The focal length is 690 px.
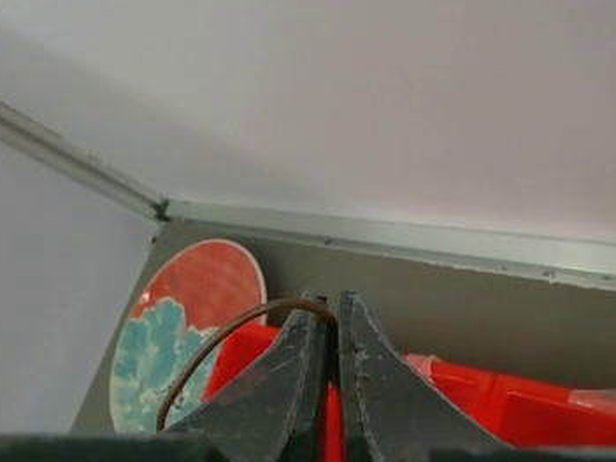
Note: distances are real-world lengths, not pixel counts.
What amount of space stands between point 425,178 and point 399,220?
0.12 m

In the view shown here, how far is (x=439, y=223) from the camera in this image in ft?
1.88

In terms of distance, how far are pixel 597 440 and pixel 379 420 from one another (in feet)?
1.06

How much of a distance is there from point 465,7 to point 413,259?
305mm

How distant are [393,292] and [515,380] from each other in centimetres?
20.0

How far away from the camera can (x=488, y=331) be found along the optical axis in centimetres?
49.1

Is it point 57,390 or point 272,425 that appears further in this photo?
point 57,390

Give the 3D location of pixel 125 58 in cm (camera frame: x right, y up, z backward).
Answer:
(-13.1, 12.4, -50.1)

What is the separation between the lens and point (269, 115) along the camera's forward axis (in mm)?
495

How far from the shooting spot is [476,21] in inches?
11.74

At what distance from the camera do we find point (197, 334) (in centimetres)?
69.6

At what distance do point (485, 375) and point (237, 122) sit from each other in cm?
27.1

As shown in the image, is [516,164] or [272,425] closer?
[272,425]

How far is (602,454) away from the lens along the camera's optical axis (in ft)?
0.11

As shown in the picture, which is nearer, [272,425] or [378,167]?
[272,425]

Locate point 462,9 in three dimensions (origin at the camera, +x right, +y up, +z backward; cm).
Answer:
(6.8, 9.7, -29.4)

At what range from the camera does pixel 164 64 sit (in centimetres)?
48.4

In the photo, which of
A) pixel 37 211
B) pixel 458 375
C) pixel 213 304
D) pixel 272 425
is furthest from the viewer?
pixel 37 211

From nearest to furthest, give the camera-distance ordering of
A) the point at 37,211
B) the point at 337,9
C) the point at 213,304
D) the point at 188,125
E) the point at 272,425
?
the point at 272,425, the point at 337,9, the point at 188,125, the point at 213,304, the point at 37,211

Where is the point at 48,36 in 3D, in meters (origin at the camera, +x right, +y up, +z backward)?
(-0.192, 0.145, -0.517)

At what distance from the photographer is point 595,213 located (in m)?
0.43

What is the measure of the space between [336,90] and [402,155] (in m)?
0.08

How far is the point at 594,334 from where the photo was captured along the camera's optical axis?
43.8 cm
